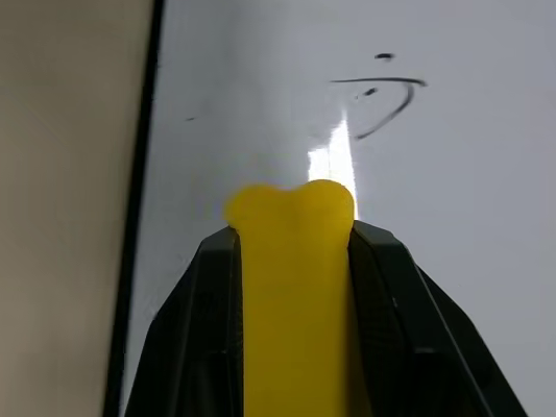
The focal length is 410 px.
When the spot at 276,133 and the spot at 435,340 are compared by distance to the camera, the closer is the spot at 435,340.
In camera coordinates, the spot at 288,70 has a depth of 14.4 centimetres.
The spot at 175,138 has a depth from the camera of 13.7 centimetres.
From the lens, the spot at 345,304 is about 8.5 centimetres away.
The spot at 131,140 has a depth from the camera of 13.5 centimetres.
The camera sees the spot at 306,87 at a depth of 14.2 centimetres.
